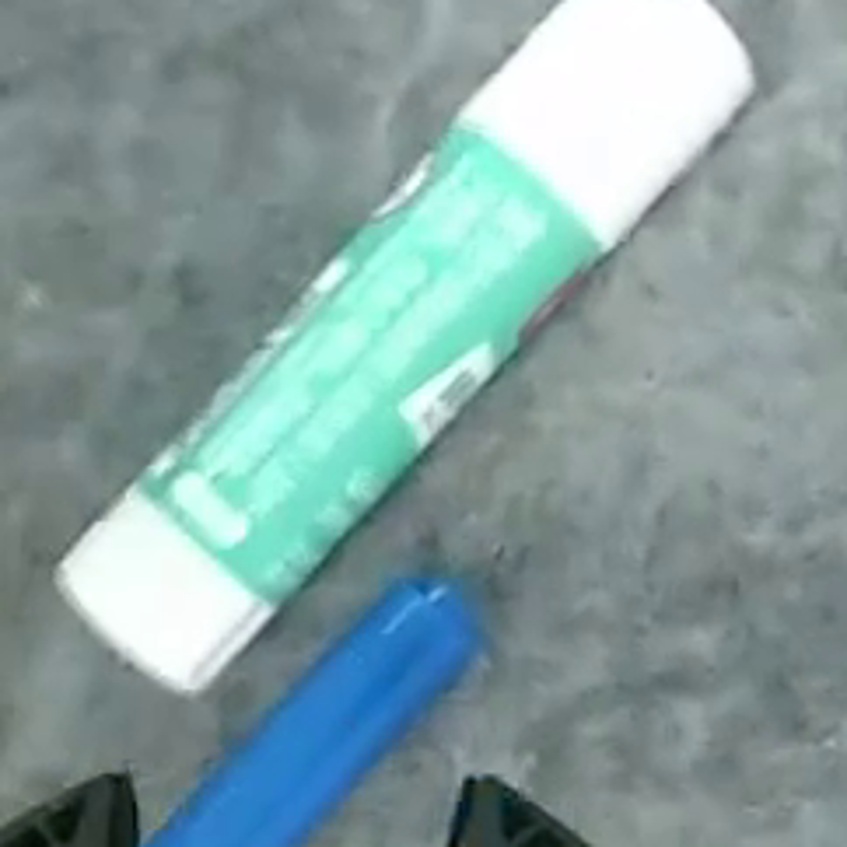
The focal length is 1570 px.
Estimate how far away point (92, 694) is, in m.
0.17
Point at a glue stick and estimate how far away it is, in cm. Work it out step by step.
Location: (414, 334)
Opposite edges: (336, 256), (480, 389)
Apparent span = √((480 − 336)² + (389 − 256)²) = 196 px
True span ≈ 1.9 cm
Depth = focal length × true span ÷ apparent span = 1570 × 1.9 ÷ 196 = 15.2 cm
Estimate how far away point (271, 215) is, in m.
0.17
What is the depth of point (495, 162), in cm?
14.7
